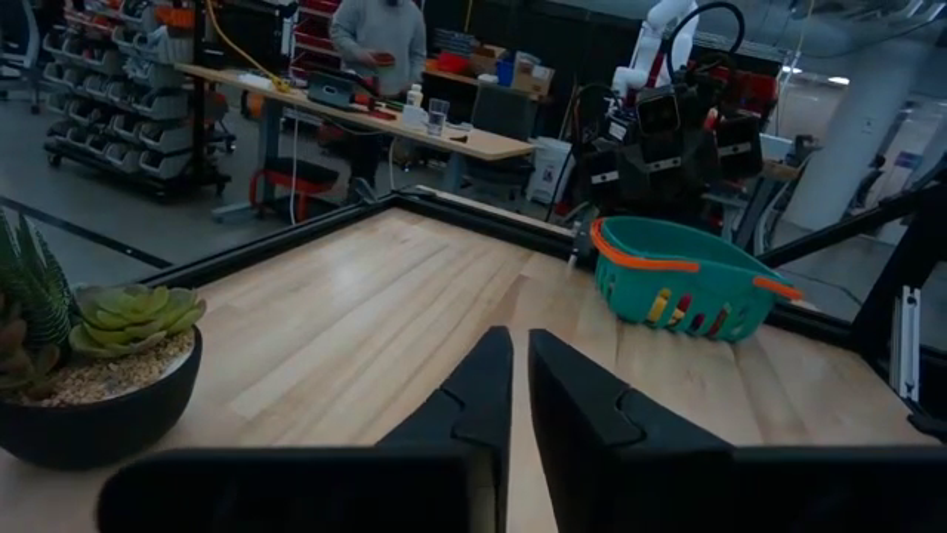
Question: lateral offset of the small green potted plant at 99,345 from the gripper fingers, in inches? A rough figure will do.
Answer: left by 8 inches

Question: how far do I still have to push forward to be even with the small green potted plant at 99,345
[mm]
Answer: 116 millimeters

